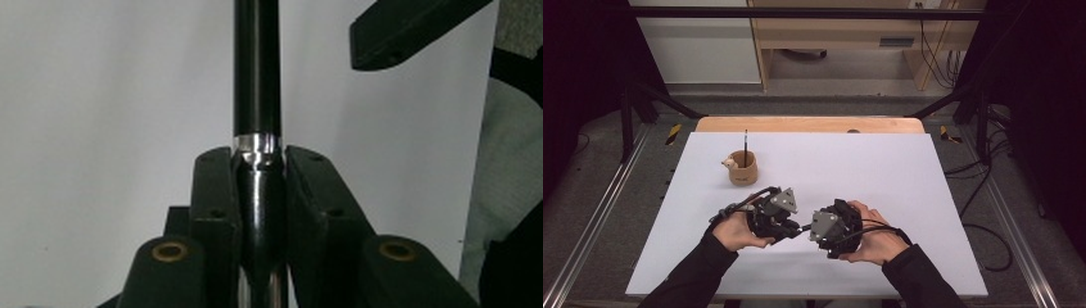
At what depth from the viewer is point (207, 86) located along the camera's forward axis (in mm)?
216

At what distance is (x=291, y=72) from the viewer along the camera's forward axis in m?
0.226

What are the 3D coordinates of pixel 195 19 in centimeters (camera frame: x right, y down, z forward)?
(-4.0, -7.1, 22.5)

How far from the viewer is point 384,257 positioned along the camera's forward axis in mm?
70

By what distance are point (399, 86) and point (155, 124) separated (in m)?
0.126

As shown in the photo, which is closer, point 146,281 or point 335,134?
point 146,281

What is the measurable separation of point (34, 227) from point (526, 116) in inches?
14.87

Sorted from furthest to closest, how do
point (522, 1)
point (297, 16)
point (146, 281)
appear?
point (522, 1) → point (297, 16) → point (146, 281)

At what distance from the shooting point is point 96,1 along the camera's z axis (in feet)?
0.719

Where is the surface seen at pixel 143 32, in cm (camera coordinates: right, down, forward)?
(-6.7, -6.3, 21.8)

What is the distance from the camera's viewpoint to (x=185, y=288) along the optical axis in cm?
6.0

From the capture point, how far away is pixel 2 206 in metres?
0.184

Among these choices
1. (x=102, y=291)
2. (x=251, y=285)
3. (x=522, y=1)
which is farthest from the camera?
(x=522, y=1)

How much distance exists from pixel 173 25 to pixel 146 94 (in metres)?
0.042

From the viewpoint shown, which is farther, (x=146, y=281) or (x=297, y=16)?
(x=297, y=16)

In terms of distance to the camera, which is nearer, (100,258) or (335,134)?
(100,258)

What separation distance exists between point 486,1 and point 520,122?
30.5 centimetres

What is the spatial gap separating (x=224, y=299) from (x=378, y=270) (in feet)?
0.088

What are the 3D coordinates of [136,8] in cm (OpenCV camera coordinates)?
(-7.2, -7.7, 22.1)

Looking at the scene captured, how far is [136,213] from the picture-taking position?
0.194 metres

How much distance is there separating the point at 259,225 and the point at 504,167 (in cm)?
32.9

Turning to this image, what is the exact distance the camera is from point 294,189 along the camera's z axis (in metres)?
0.085

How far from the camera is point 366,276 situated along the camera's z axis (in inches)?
2.71
